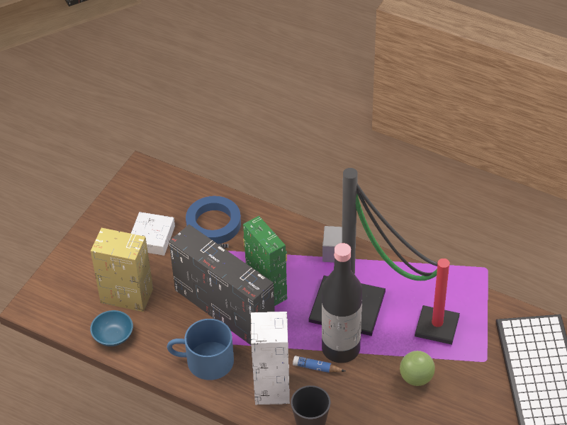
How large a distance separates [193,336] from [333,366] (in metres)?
0.277

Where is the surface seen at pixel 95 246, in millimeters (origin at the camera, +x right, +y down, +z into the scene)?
(-365, 67, 2733)

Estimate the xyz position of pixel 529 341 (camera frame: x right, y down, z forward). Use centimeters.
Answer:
(48.0, 25.1, 274.9)

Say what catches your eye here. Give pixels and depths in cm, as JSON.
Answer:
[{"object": "bowl", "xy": [111, 328], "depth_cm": 280.6}, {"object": "marker", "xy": [315, 365], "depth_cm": 272.2}]

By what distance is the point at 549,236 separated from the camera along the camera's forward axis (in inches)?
159.93

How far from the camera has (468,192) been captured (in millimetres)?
4182

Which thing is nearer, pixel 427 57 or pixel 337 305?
pixel 337 305

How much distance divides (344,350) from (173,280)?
0.406 m

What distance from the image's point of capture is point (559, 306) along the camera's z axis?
12.786 ft

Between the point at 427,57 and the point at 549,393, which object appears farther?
the point at 427,57

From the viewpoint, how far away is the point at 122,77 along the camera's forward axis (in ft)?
14.887

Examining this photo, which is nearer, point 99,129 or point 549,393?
point 549,393

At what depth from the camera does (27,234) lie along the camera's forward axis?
4110mm

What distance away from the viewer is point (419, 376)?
2662 millimetres

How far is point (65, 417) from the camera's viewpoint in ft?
12.112

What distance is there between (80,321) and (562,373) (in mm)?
953

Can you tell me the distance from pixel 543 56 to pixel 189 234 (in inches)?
58.09

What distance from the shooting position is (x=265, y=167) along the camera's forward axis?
13.992ft
